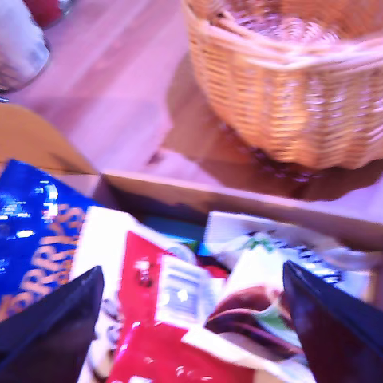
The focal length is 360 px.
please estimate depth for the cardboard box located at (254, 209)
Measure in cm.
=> 24.5 cm.
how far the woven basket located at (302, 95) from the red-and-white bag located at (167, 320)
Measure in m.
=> 0.152 m.
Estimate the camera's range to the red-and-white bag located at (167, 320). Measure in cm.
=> 18.1 cm.
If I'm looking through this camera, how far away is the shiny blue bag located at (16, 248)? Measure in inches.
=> 8.4 in.
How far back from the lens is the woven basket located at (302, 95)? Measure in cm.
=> 22.4 cm.
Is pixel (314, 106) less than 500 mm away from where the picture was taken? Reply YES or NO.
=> YES.
